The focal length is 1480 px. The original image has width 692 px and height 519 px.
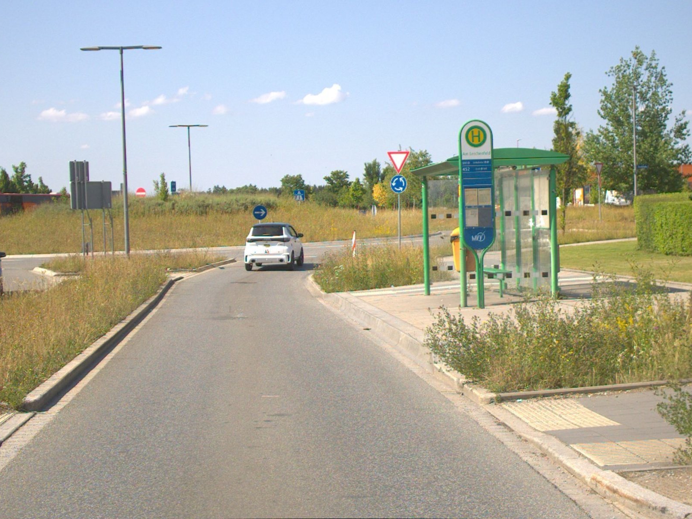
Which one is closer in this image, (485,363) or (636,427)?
(636,427)

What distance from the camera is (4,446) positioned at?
1031cm

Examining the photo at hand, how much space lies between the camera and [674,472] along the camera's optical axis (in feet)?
28.8

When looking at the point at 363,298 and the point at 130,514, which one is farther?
the point at 363,298

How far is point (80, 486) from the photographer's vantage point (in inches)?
354

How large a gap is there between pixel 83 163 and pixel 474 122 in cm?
2649

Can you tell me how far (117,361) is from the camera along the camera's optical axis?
17.6 m

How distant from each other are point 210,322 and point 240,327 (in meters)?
1.42

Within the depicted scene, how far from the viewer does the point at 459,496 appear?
8524mm

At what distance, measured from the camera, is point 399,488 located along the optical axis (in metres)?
8.81

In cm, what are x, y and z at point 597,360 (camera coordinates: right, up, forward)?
(220, -88, 1296)

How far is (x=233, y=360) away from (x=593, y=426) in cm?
731

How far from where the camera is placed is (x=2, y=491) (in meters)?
8.76

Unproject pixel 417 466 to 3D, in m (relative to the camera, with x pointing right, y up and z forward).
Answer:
(0.47, -1.35, 9.75)

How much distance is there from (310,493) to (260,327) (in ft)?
49.7

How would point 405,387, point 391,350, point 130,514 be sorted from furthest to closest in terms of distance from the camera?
point 391,350, point 405,387, point 130,514

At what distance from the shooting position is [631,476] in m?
8.67

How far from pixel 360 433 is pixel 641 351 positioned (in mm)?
4518

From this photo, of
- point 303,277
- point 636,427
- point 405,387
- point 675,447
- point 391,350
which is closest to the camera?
point 675,447

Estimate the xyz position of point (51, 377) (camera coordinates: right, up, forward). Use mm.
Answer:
(-2821, -1124, 14186)

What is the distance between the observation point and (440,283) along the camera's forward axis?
1123 inches

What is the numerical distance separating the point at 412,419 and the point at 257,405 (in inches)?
66.4
